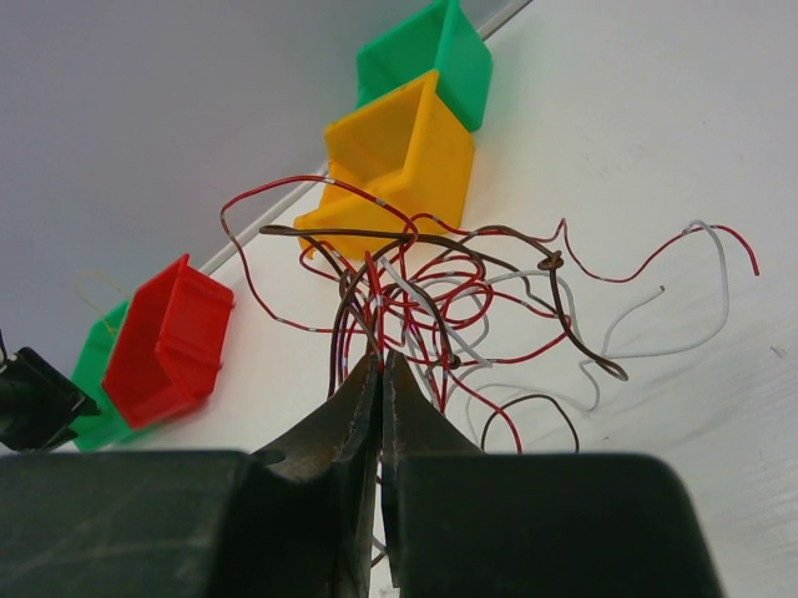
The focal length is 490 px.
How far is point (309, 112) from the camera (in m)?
0.619
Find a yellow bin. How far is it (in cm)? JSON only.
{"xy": [414, 150], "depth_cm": 37.6}
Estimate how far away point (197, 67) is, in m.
0.559
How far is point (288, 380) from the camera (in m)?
0.473
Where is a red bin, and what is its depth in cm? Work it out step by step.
Position in the image: (165, 364)
Edges: (142, 428), (198, 270)
Span in the image = √((198 - 142)² + (428 - 270)²) = 168 px
True span ≈ 19.2 cm
Distance = focal length · true span / span in the image = 490 · 19.2 / 168 = 56.0 cm
